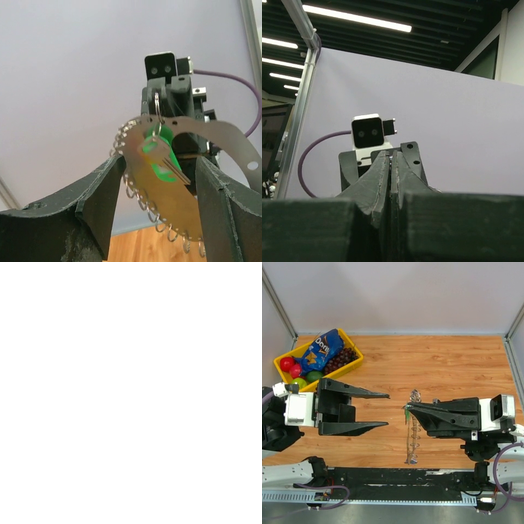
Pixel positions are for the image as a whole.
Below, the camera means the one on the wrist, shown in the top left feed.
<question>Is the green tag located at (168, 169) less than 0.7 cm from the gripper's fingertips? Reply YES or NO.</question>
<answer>NO.</answer>
